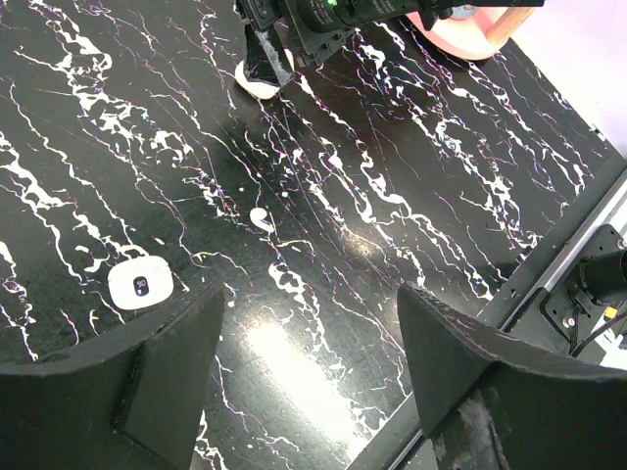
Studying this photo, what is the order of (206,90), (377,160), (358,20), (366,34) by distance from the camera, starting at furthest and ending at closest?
(366,34), (377,160), (206,90), (358,20)

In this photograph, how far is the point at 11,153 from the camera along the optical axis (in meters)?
0.366

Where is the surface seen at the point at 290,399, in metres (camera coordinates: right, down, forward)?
(-0.024, 0.158, 0.374)

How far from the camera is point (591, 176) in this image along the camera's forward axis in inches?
23.28

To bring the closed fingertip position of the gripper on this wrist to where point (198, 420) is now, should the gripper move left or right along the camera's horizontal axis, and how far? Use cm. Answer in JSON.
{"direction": "left", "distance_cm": 3.5}

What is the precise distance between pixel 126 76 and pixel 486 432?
0.477 m

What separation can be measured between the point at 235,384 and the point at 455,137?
1.400 feet

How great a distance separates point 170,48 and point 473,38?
42.9cm

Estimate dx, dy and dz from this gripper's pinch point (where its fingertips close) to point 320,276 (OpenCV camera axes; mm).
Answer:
(8, 22, 270)

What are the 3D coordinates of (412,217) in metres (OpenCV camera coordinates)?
(0.122, -0.026, 0.475)

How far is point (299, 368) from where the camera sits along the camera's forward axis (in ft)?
1.262

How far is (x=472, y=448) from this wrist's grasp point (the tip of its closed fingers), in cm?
8.2

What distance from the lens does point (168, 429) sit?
94 millimetres

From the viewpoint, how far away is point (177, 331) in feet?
0.322

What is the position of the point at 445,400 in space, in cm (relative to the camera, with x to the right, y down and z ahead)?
(3.3, 4.1, 9.6)

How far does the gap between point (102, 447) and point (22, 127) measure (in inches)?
16.72

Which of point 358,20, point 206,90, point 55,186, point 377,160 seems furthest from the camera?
point 377,160

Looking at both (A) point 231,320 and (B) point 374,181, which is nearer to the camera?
(A) point 231,320

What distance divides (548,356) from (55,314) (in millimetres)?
385

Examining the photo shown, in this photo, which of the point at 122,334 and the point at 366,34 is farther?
the point at 366,34

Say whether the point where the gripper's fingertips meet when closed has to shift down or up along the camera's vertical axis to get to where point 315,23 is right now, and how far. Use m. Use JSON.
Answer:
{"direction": "up", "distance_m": 0.206}

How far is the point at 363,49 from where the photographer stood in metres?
0.532

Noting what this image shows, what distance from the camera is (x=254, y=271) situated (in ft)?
1.311

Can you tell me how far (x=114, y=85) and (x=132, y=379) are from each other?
0.433 m

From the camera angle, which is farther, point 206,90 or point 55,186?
point 206,90

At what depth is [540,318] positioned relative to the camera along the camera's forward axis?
48.3cm

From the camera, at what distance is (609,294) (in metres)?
0.480
